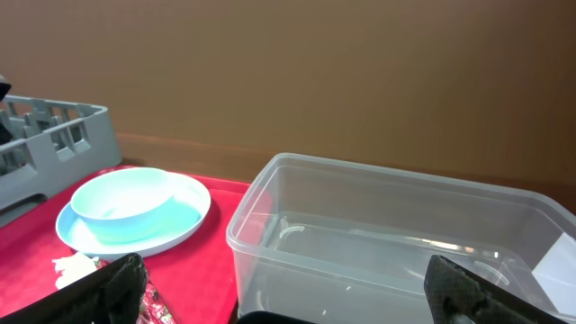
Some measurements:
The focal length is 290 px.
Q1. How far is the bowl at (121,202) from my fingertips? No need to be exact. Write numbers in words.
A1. thirty-nine centimetres

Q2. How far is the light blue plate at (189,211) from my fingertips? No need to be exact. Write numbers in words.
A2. thirty-three centimetres

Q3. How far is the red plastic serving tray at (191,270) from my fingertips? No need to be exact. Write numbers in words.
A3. twenty-six centimetres

